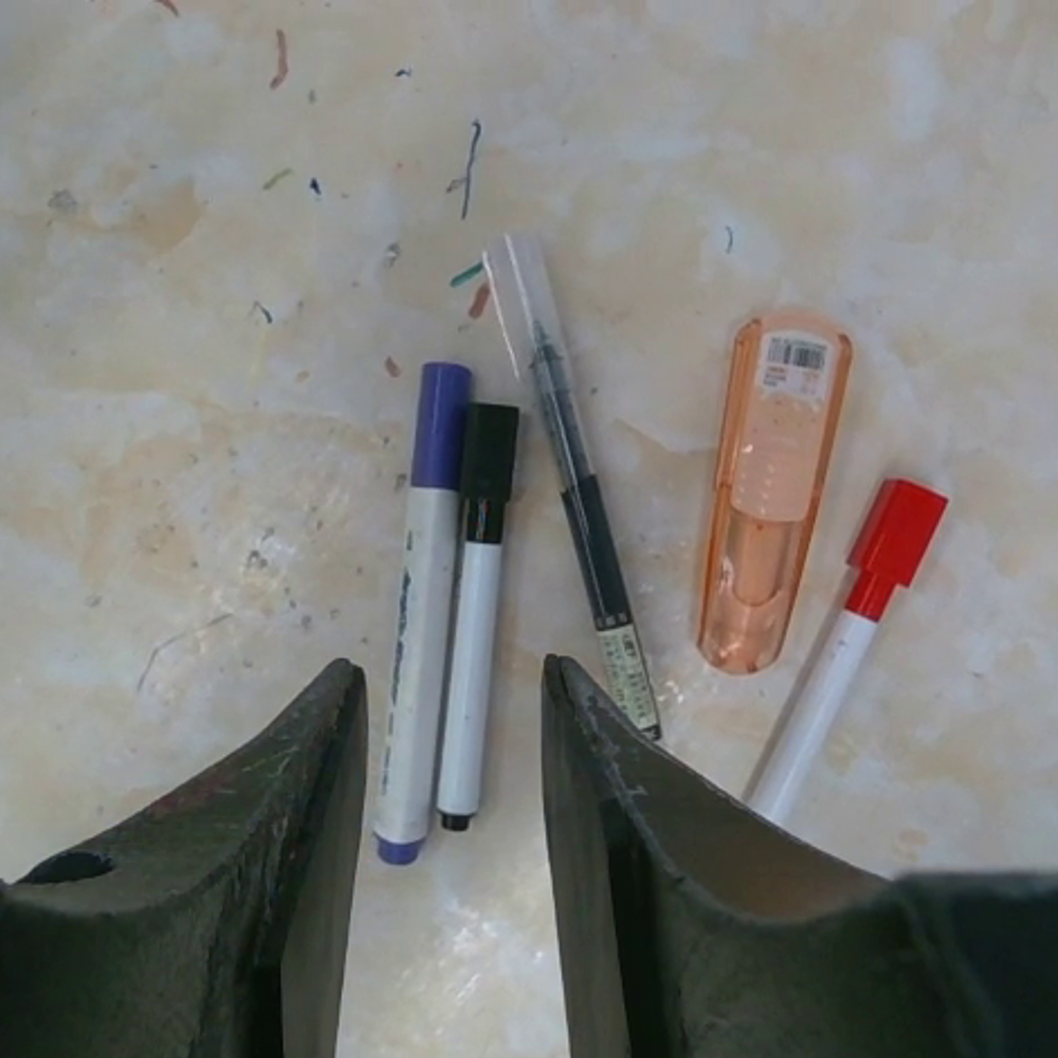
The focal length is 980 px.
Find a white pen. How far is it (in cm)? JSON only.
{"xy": [490, 416], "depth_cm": 23.2}
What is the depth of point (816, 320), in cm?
22.6
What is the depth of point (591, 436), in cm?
24.2
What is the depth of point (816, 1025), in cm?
4.3
